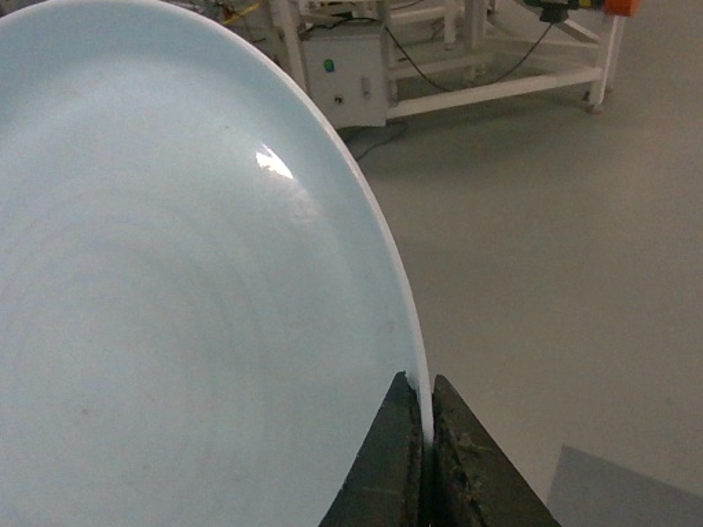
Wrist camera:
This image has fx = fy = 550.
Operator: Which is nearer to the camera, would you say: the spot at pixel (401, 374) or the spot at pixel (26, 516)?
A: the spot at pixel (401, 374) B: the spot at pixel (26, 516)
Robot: A
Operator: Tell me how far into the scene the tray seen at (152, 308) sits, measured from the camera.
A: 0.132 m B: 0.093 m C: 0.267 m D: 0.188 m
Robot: A
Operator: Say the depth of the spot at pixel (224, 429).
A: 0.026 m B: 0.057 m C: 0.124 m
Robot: C
